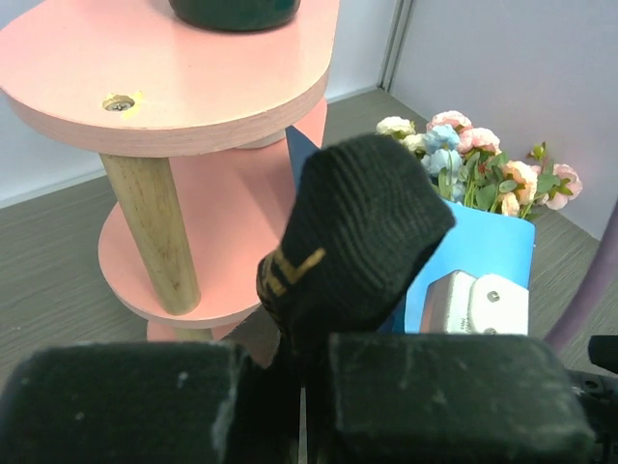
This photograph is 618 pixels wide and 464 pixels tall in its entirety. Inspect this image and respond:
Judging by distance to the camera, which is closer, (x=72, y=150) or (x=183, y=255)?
(x=183, y=255)

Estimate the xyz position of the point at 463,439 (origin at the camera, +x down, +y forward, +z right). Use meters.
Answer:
(0.016, 0.029, 0.012)

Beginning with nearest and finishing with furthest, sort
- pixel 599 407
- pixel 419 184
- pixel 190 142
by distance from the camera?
pixel 419 184 → pixel 190 142 → pixel 599 407

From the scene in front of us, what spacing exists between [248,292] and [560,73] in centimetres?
66.6

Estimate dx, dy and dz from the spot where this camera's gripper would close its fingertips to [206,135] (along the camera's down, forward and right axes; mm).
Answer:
(-61, 15, -42)

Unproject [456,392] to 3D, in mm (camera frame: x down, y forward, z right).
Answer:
(13, 32, 12)

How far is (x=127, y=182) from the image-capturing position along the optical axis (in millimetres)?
181

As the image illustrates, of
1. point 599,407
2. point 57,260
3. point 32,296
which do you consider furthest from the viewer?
point 57,260

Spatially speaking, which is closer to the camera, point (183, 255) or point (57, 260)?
point (183, 255)

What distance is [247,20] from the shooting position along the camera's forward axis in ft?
0.702

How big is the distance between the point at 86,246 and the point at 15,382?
23.36 inches

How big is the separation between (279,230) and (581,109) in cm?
60.6

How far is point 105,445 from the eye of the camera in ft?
0.095

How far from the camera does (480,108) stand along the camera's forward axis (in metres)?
0.781

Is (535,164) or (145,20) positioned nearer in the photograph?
(145,20)

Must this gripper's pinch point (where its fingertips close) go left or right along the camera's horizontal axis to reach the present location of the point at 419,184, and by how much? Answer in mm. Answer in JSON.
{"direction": "right", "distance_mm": 20}

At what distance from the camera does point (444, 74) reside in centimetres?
81.6

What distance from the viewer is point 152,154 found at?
164 millimetres

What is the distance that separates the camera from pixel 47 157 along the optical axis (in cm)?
59.9

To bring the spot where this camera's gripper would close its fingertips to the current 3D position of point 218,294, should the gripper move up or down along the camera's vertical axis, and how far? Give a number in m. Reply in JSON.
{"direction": "down", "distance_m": 0.028}

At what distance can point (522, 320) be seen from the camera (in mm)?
183

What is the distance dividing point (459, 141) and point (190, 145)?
564mm

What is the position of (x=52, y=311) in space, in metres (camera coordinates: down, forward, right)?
(0.098, 0.474, -0.325)

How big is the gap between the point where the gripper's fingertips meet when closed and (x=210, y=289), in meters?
0.167

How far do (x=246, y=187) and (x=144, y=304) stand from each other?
0.484 feet

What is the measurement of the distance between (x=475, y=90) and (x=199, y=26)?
707 mm

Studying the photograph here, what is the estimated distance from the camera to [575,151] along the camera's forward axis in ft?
2.191
